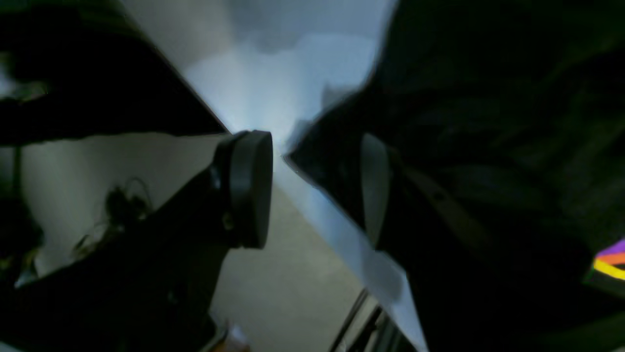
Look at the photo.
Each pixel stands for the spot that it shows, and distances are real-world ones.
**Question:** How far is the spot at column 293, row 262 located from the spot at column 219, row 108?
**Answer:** approx. 104.1 centimeters

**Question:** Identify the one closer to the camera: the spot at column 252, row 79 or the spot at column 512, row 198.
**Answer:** the spot at column 512, row 198

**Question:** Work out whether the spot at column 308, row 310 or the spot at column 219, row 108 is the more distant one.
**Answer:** the spot at column 308, row 310

